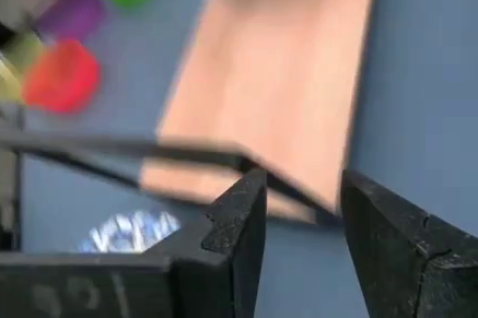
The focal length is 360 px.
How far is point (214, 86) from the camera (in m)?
0.37
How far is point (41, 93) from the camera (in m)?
0.54
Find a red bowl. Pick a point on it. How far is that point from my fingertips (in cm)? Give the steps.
Where the fingertips would meet: at (306, 187), depth ~ 10.9 cm
Red bowl: at (55, 97), depth ~ 50.7 cm
Forward = object depth - fingertip depth = 50.7 - 10.9 = 39.8 cm
Right of the fingertips ~ -32.0 cm
Down from the fingertips ~ -6.0 cm
Total distance = sqrt(forward**2 + right**2 + down**2) = sqrt(39.8**2 + (-32.0)**2 + (-6.0)**2) = 51.4 cm
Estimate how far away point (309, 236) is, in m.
0.09
